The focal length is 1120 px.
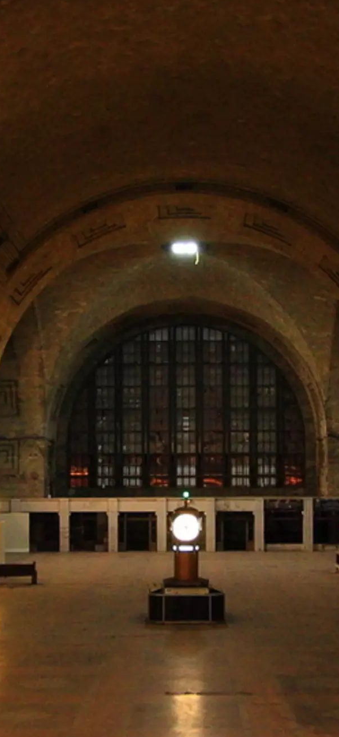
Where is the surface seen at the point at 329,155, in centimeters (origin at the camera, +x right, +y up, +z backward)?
(260, 347, -1808)

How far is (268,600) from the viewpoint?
1939 cm

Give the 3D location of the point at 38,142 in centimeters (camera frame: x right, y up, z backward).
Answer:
(-205, 353, -1741)

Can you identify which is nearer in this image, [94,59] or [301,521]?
[94,59]

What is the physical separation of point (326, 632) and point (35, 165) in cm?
869

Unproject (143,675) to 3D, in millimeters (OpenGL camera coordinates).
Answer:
(-285, -3327, -12197)

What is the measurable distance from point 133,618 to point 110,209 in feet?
28.5

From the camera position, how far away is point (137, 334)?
3608 cm

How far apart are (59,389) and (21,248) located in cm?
1227

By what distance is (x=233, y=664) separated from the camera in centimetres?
1277

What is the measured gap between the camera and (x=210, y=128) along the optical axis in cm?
1862

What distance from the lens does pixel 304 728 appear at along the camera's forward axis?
31.8ft

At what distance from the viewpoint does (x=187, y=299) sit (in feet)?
112

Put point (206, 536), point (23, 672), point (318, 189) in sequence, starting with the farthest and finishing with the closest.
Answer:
1. point (206, 536)
2. point (318, 189)
3. point (23, 672)

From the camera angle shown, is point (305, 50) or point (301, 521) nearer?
point (305, 50)

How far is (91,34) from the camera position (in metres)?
14.6

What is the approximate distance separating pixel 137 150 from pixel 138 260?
1058 cm

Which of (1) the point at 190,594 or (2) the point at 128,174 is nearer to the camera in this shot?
(1) the point at 190,594

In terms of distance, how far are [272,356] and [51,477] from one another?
7.97 meters

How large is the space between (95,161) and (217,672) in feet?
33.2

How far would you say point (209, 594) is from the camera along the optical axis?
53.3ft

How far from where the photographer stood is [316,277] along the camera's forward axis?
98.2 feet

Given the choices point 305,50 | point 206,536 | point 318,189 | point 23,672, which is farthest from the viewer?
point 206,536
